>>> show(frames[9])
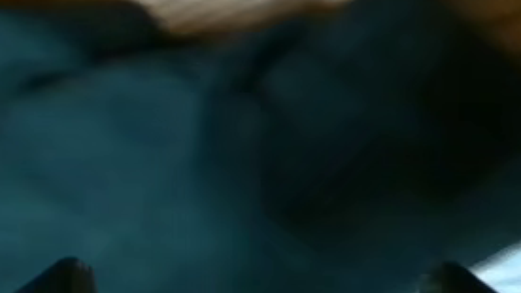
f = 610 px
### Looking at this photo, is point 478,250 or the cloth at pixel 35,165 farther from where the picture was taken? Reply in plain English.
That would be the cloth at pixel 35,165.

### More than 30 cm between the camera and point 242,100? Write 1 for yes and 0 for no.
0

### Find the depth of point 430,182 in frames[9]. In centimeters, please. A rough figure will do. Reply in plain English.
Roughly 14 cm from the viewpoint.

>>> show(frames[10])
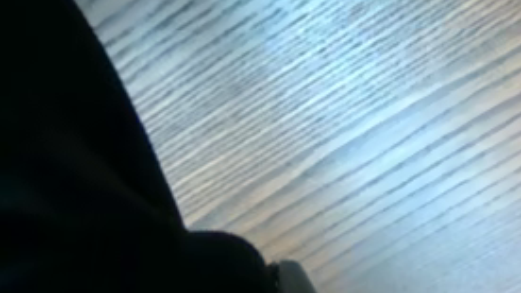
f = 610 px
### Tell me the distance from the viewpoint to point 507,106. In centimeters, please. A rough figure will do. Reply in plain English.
The camera is 21 cm from point 507,106.

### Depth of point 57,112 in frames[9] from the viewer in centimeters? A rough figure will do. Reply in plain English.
Around 16 cm.

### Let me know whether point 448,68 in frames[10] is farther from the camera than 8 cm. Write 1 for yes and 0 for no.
1

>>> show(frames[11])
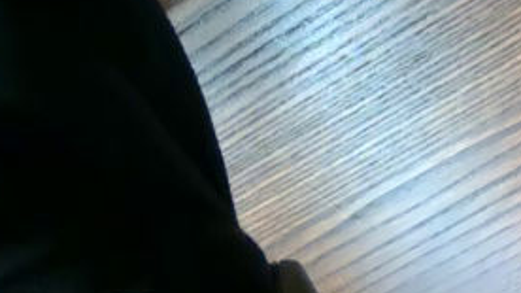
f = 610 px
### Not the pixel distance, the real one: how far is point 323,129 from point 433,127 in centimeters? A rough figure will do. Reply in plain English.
Looks like 4 cm.

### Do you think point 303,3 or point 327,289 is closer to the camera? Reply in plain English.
Point 303,3 is in front.

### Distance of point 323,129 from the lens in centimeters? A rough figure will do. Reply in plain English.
Looks like 18 cm.

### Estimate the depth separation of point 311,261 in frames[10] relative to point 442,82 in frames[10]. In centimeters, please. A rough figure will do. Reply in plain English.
It's 6 cm deeper.

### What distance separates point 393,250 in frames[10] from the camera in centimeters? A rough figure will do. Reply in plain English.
Its depth is about 26 cm.

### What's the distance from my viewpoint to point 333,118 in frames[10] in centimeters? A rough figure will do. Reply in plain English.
19 cm.

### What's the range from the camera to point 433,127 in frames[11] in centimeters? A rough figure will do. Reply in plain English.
Point 433,127 in frames[11] sits about 19 cm away.

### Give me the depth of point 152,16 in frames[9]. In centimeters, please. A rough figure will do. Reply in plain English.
Close to 15 cm.

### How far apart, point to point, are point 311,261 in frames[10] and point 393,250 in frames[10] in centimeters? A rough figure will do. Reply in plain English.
It comes to 3 cm.

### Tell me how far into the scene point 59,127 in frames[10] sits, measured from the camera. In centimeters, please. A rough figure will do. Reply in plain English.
Depth: 16 cm.

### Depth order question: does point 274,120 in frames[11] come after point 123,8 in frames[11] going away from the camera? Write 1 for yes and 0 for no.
1

